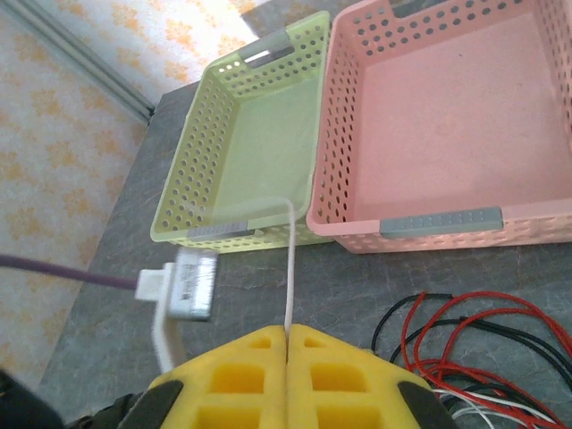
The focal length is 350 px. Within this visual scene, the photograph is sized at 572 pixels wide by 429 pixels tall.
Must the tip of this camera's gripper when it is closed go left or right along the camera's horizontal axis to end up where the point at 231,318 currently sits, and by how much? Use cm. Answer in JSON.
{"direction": "left", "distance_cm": 6.6}

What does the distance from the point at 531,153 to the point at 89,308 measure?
0.609m

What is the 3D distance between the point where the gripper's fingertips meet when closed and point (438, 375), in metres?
0.219

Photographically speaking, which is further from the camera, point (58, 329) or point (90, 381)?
point (58, 329)

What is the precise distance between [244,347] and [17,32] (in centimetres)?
77.8

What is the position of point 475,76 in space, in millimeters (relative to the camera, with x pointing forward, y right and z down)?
(372, 200, -145)

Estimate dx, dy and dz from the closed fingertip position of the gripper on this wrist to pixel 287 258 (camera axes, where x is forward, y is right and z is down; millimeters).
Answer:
(300, -3, 18)

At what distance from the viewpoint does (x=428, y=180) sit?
1.133 feet

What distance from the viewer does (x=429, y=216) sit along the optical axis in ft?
0.798

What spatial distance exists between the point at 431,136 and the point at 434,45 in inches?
5.41

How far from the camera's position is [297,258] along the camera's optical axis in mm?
387

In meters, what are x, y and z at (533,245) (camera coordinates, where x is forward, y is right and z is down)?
(0.278, 0.196, 0.027)

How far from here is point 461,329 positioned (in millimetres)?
277

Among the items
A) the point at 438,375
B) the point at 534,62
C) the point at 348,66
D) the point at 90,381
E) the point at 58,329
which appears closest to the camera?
the point at 438,375

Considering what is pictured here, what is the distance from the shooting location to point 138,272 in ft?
1.699

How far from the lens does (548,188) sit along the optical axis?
0.940 ft

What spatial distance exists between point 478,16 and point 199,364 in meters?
0.463

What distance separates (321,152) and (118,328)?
37.9 centimetres

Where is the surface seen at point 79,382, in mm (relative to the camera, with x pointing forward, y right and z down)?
(474, -288, 233)

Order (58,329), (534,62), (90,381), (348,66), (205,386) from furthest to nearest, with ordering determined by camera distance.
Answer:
(58,329)
(90,381)
(348,66)
(534,62)
(205,386)

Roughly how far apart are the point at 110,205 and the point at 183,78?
0.988 ft

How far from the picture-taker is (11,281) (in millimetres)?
563

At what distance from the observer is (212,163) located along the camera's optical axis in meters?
0.500

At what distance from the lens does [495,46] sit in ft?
1.238

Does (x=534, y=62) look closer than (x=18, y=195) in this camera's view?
Yes

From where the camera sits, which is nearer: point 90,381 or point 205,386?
point 205,386

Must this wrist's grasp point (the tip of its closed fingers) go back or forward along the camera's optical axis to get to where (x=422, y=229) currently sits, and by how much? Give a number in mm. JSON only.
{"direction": "forward", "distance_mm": 150}
